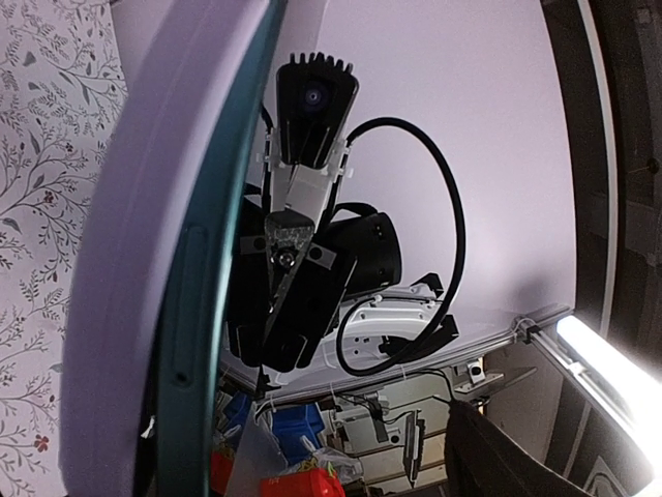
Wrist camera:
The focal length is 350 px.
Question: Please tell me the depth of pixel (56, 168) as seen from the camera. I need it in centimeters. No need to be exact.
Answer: Around 34cm.

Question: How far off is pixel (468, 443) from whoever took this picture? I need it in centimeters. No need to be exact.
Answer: About 8cm from the camera.

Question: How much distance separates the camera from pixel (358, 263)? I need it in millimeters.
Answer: That's 237mm.

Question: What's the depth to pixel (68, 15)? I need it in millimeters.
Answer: 362mm.

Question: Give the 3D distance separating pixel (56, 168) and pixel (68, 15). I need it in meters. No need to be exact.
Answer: My estimate is 0.27m.

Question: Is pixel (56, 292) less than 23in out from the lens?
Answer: Yes

